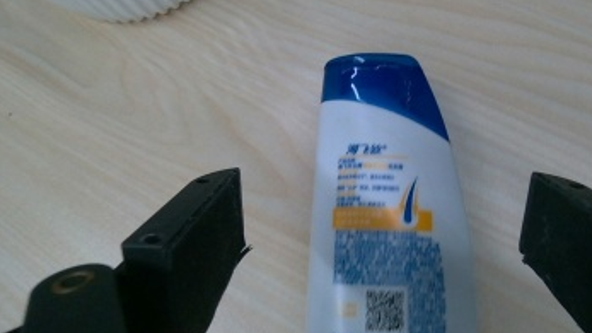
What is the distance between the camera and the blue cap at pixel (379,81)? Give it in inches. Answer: Roughly 5.7 inches.
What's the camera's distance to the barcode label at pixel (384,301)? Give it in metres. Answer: Somewhere near 0.119 metres.
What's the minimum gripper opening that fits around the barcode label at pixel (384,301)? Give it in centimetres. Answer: Best guess: 1.2 centimetres.
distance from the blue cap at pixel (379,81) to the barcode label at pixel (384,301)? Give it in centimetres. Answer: I get 8.0 centimetres.
